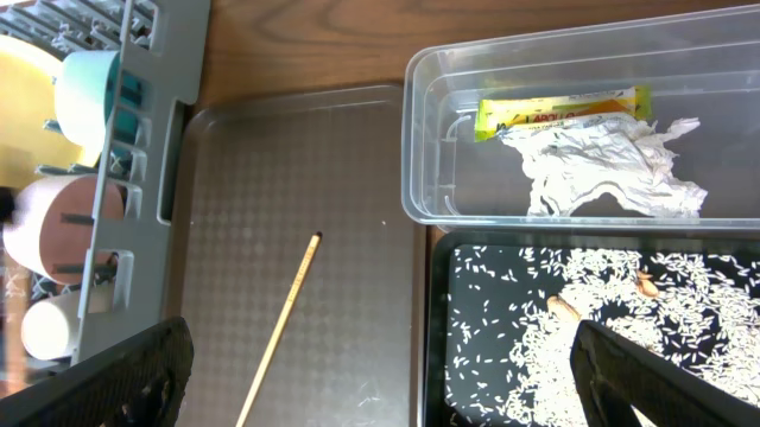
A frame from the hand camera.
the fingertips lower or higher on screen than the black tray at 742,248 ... Lower.
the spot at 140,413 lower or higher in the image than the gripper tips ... Lower.
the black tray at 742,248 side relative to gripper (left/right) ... Right.
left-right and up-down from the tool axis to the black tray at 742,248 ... 28cm right, 7cm down.
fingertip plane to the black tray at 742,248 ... 18cm.
